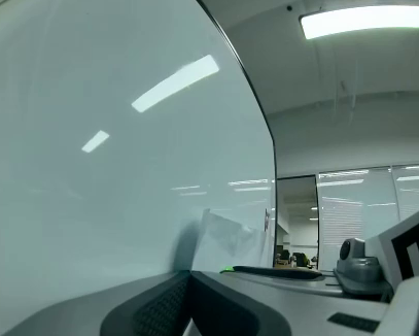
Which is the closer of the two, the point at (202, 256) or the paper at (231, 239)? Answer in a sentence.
Of the point at (202, 256) and the paper at (231, 239), the shallower in depth is the point at (202, 256).
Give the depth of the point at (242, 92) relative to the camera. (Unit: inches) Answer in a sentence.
The camera is separated from the point at (242, 92) by 11.8 in.
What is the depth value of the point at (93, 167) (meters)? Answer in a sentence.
Along the camera's viewing axis, the point at (93, 167) is 0.057 m out.
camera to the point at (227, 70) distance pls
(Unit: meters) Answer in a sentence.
In this image, the depth of the point at (227, 70) is roughly 0.244 m.
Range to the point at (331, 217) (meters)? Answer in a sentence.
Along the camera's viewing axis, the point at (331, 217) is 1.925 m out.
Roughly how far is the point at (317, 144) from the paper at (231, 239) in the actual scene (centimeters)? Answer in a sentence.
The paper at (231, 239) lies at a distance from the point at (317, 144) of about 293.2 cm.
